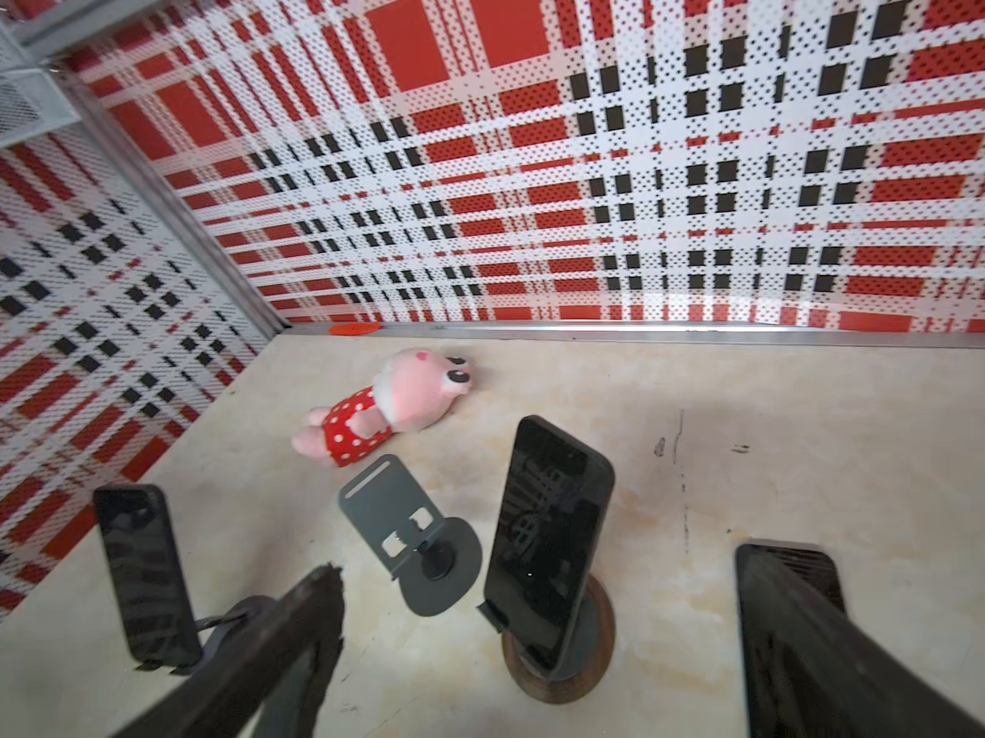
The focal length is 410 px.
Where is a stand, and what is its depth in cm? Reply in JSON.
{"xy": [399, 542], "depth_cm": 35.8}
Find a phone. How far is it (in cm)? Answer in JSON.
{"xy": [559, 483], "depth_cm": 24.9}
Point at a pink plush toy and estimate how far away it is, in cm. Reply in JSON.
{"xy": [420, 382], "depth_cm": 47.8}
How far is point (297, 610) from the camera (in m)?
0.079
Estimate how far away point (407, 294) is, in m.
0.712
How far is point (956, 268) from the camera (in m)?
0.418
